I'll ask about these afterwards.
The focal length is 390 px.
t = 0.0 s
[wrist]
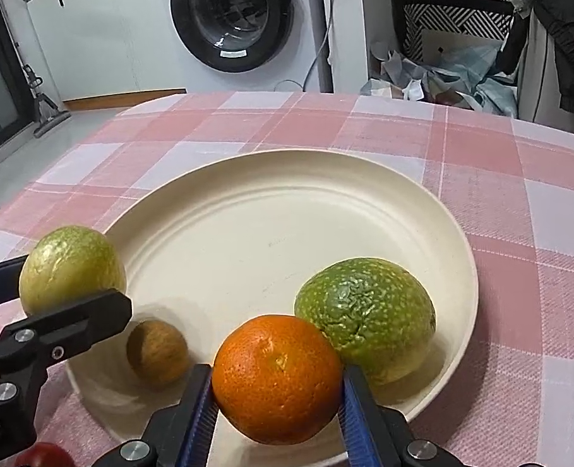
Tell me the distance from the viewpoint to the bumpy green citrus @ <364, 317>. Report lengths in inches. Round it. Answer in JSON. {"answer_in": 5}
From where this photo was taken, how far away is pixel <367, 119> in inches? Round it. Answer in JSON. {"answer_in": 14}
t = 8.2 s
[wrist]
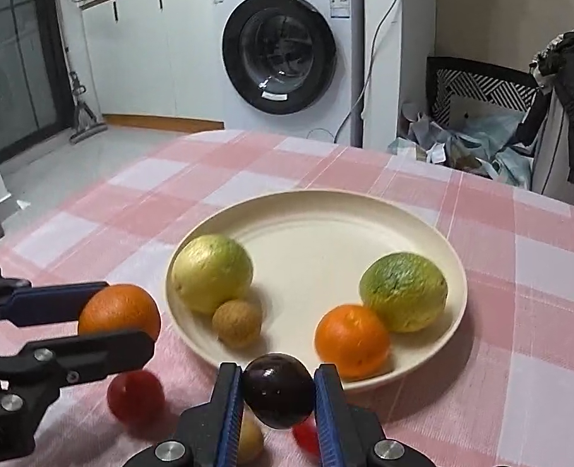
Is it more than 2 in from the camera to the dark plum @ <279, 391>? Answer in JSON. {"answer": true}
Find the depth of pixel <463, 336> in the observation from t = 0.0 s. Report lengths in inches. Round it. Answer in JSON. {"answer_in": 5}
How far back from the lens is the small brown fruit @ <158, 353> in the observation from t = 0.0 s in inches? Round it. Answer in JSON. {"answer_in": 6}
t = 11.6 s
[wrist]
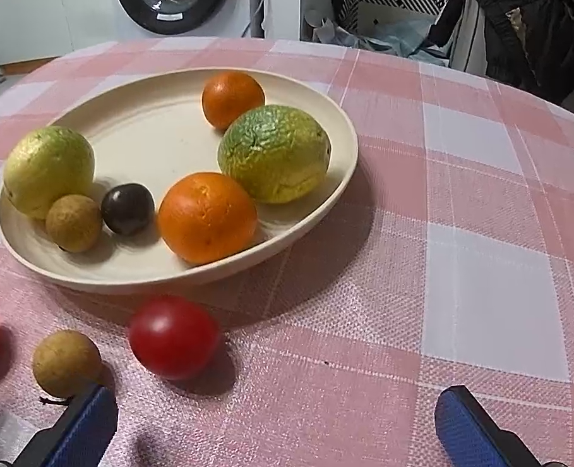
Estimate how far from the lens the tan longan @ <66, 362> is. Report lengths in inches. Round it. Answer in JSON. {"answer_in": 4}
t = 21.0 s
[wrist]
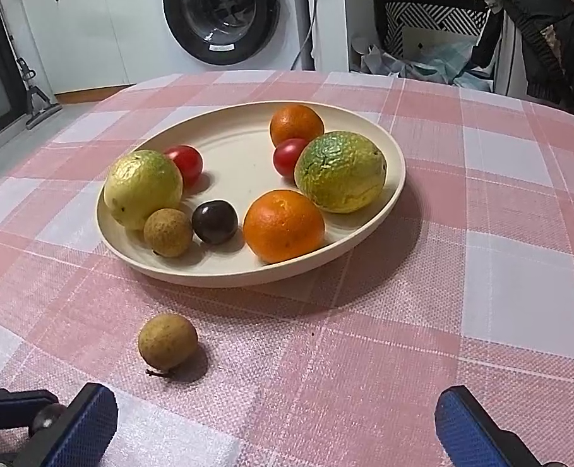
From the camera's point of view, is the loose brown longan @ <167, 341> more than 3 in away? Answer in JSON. {"answer": true}
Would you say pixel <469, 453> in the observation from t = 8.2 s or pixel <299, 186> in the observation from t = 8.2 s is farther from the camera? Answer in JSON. {"answer": "pixel <299, 186> in the observation from t = 8.2 s"}
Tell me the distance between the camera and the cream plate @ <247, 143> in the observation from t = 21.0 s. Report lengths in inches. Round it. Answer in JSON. {"answer_in": 12}
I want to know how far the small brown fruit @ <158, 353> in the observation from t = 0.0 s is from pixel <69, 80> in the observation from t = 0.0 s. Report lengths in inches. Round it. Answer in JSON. {"answer_in": 105}
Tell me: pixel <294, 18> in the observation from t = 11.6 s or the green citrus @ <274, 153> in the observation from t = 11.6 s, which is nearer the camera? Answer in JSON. {"answer": "green citrus @ <274, 153> in the observation from t = 11.6 s"}
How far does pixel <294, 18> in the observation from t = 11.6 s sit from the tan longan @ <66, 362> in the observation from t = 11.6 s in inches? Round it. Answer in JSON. {"answer_in": 65}
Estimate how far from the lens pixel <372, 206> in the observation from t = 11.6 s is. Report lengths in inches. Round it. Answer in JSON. {"answer_in": 8}
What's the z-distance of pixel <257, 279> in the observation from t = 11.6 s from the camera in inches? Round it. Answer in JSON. {"answer_in": 7}
